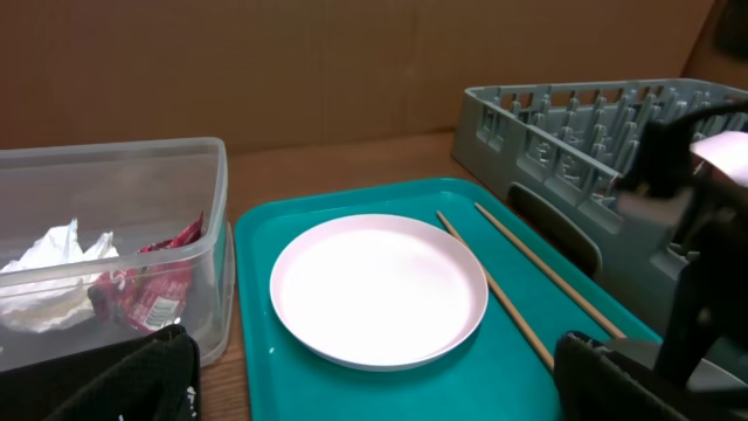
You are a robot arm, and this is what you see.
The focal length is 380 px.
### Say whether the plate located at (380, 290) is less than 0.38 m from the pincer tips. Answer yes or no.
yes

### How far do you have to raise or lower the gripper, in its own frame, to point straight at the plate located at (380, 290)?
down 0.140 m

